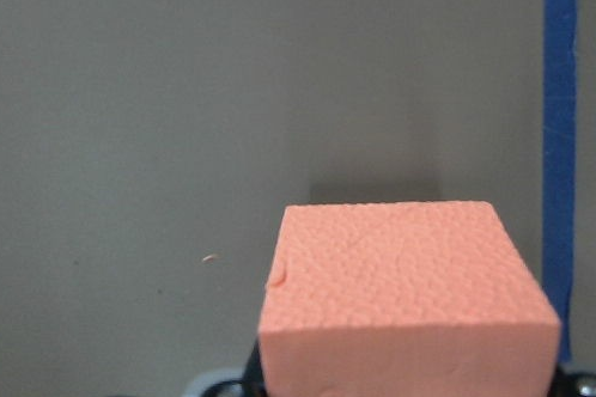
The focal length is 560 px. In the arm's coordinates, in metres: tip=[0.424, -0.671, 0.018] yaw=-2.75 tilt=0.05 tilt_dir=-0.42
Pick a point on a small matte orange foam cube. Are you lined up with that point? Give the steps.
Small matte orange foam cube: pixel (407, 311)
Spot straight below the gripper: (388, 308)
Error right in the picture ~ 0.002 m
Error up in the picture ~ 0.027 m
Picture right, in the arm's axes = (cos(yaw), sin(yaw)) = (cos(-2.75), sin(-2.75)) = (-0.924, -0.382)
Picture up, in the arm's axes = (-sin(yaw), cos(yaw)) = (0.382, -0.924)
Move = error right * picture right + error up * picture up = 0.002 * (-0.924, -0.382) + 0.027 * (0.382, -0.924) = (0.008, -0.026) m
Goal = tip + move = (0.424, -0.671) + (0.008, -0.026) = (0.432, -0.697) m
Length of the move = sqrt(0.008**2 + (-0.026)**2) = 0.027 m
Lined up (within 0.02 m)? 0.027 >= 0.02, so no
